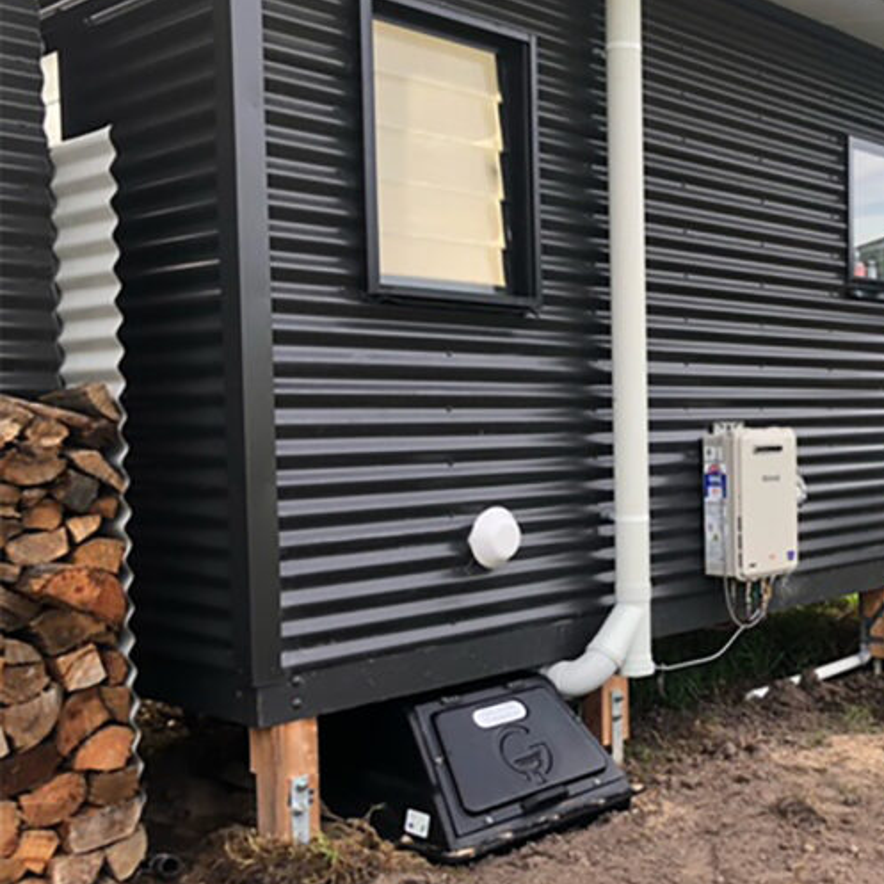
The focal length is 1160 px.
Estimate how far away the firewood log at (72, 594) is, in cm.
316.0
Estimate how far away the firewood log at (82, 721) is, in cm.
318.6
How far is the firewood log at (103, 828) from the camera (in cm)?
325.4
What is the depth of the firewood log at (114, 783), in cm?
327.2
